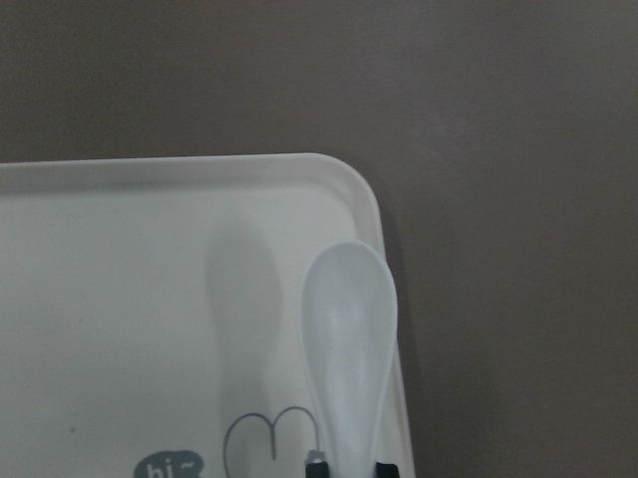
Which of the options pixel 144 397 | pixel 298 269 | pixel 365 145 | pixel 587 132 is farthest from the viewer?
pixel 587 132

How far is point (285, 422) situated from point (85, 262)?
4.66 inches

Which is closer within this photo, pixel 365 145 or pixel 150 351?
pixel 150 351

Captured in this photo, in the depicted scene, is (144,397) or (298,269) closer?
(144,397)

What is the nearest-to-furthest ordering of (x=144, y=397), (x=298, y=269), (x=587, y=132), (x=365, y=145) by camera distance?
1. (x=144, y=397)
2. (x=298, y=269)
3. (x=365, y=145)
4. (x=587, y=132)

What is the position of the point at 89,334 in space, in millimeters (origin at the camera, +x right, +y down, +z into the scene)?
(-103, 41, 207)

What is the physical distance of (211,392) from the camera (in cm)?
20.6

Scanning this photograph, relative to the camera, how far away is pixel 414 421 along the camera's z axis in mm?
215

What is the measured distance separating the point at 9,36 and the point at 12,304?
0.148 m

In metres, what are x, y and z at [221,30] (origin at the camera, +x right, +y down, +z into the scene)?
(-0.056, -0.122, 0.267)

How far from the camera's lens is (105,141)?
9.32 inches

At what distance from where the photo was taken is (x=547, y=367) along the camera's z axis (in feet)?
0.759

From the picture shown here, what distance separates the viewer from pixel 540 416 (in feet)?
0.733

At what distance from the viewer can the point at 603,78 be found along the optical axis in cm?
29.4

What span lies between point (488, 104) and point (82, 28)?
23.5 centimetres

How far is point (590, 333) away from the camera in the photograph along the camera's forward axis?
0.240 meters

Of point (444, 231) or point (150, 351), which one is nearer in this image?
point (150, 351)

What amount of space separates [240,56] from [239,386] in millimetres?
179

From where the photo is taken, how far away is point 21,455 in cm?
19.0

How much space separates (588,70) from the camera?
0.966 feet

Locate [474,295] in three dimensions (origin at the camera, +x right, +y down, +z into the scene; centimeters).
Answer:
(7.9, 2.7, 23.8)

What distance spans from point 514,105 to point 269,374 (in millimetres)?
211

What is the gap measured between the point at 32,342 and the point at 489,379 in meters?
0.212
